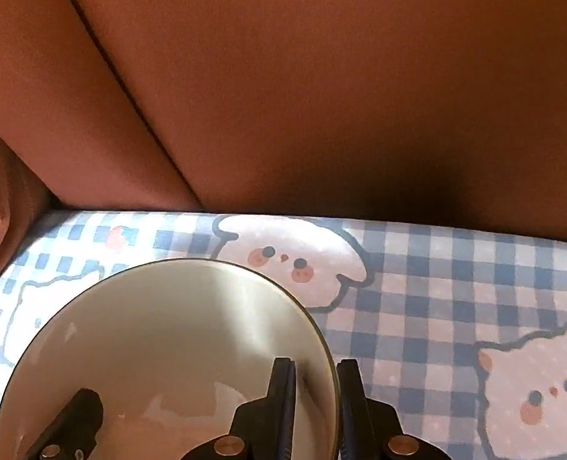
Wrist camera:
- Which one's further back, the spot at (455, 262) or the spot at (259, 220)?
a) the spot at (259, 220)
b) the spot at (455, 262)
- a
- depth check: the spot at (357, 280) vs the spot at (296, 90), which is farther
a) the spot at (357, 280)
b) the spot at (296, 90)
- a
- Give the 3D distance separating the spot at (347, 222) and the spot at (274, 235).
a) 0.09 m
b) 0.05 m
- b
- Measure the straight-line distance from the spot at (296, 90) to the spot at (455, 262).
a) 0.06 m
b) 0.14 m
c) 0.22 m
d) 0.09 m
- b
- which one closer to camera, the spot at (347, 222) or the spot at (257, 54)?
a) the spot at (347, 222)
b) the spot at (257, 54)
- b
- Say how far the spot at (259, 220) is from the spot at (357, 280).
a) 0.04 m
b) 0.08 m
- b
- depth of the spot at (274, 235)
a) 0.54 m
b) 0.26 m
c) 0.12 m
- b
